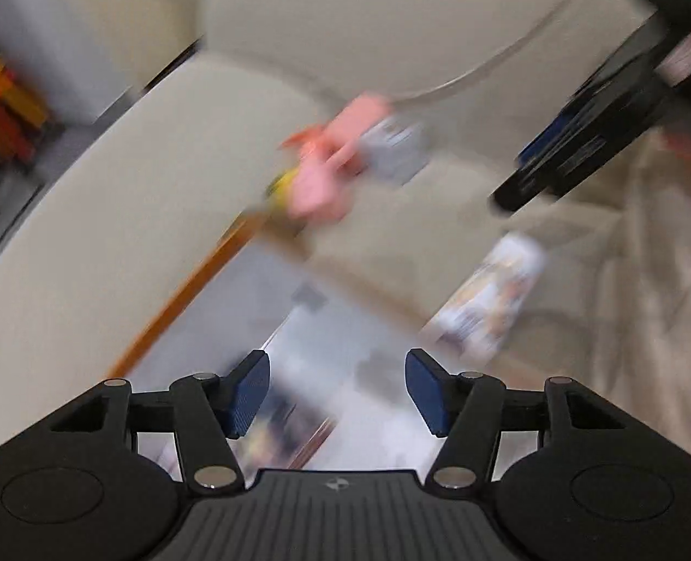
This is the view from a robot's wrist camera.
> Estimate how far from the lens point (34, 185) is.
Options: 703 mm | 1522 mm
1522 mm
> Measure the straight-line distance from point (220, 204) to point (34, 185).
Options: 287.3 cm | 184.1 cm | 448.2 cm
184.1 cm
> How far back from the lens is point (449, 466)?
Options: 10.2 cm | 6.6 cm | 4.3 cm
6.6 cm
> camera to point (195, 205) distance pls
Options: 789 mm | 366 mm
366 mm
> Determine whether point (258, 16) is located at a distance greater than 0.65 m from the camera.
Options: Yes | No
No
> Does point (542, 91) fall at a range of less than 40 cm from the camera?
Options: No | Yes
Yes
